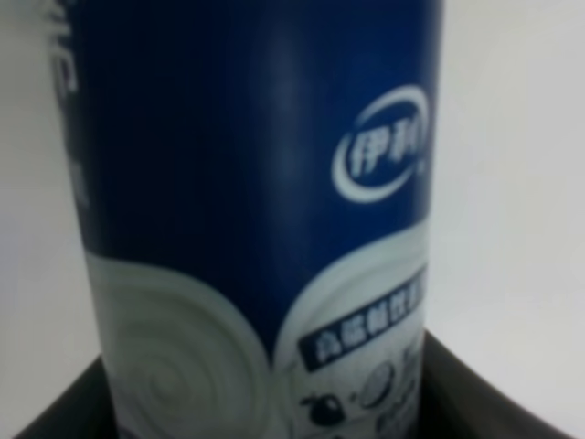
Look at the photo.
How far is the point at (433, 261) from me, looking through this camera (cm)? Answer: I'd say 28.2 cm.
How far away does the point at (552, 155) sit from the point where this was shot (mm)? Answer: It's about 278 mm away.
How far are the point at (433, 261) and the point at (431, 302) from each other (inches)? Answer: Estimated: 0.8 in.
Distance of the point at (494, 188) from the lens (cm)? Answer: 27.9 cm, roughly.
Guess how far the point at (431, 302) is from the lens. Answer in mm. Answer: Around 284 mm.
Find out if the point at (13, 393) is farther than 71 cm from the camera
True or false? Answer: False.
